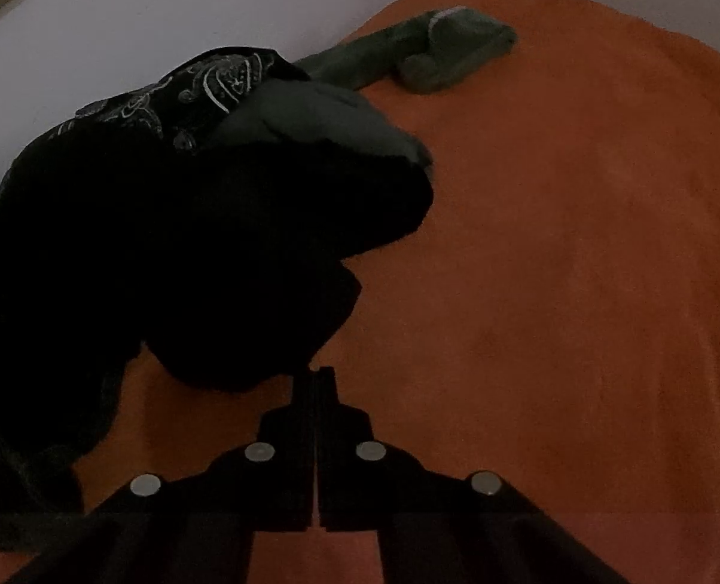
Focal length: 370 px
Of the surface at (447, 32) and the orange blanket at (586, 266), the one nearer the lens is the orange blanket at (586, 266).
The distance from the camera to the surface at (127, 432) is 22.5 cm.
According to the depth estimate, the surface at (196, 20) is 39.7 cm from the camera.
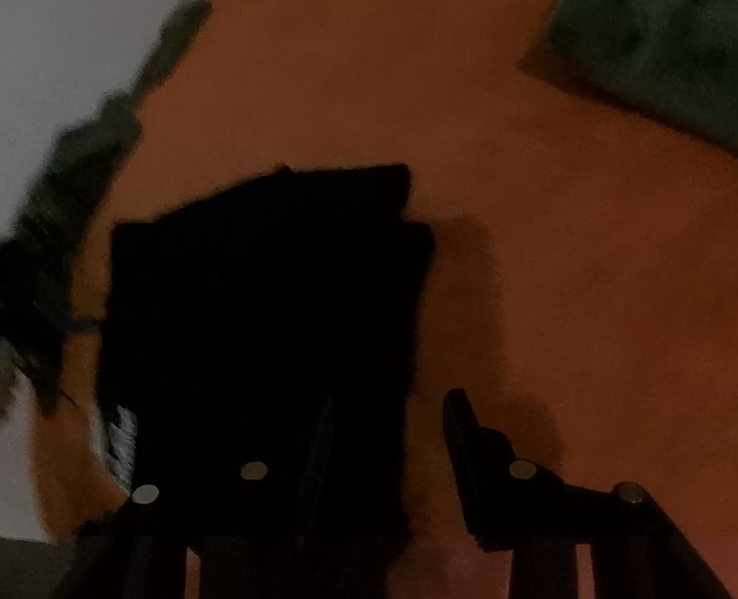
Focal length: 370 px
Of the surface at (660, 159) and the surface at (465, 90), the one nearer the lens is the surface at (660, 159).
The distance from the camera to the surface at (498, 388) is 15.1 cm.
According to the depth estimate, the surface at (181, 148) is 35.2 cm from the camera.
